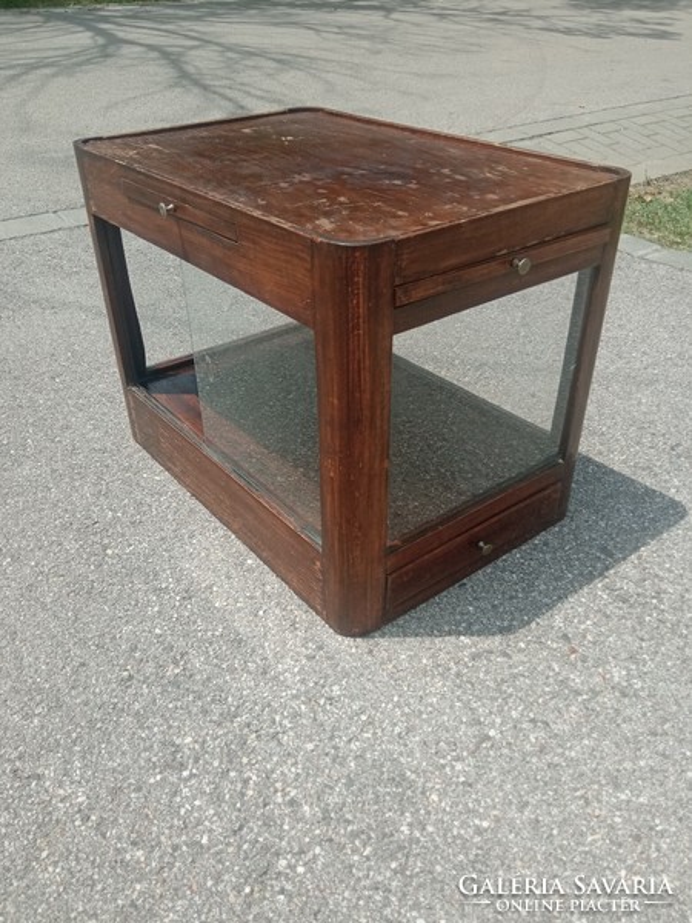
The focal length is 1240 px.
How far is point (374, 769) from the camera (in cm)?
161.0
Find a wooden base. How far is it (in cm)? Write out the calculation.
Pixel: (279, 476)
Edges: (131, 405), (558, 516)
Apparent span = sqrt((558 - 131)^2 + (516 - 405)^2) = 441 px
Physical span: about 68.2 cm
Depth = focal length * physical span / apparent span = 1240 * 68.2 / 441 = 191.8 cm
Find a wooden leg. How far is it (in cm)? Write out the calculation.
Pixel: (354, 428)
Edges: (354, 246), (354, 634)
Apparent span = 634 - 246 = 388 px
Physical span: about 49.6 cm
Depth = focal length * physical span / apparent span = 1240 * 49.6 / 388 = 158.5 cm
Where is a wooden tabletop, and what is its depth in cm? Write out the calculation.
Pixel: (349, 174)
Edges: (91, 151), (612, 179)
Apparent span = sqrt((612 - 91)^2 + (179 - 151)^2) = 522 px
Physical span: about 74.2 cm
Depth = focal length * physical span / apparent span = 1240 * 74.2 / 522 = 176.3 cm
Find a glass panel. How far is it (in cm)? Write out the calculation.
Pixel: (257, 396)
Edges: (186, 263), (316, 540)
Apparent span = sqrt((316 - 186)^2 + (540 - 263)^2) = 306 px
Physical span: about 48.4 cm
Depth = focal length * physical span / apparent span = 1240 * 48.4 / 306 = 196.1 cm
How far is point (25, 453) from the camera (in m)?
2.227
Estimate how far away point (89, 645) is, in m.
1.787
